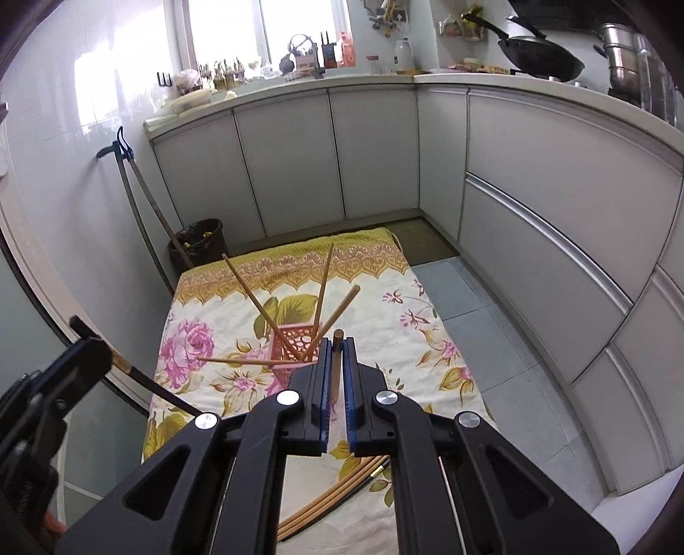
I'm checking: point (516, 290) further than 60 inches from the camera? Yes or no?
no

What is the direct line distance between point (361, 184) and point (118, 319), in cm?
112.7 centimetres

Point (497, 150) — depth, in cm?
61.4 centimetres

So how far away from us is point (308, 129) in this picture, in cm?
97.1 centimetres

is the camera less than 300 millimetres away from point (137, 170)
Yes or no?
no

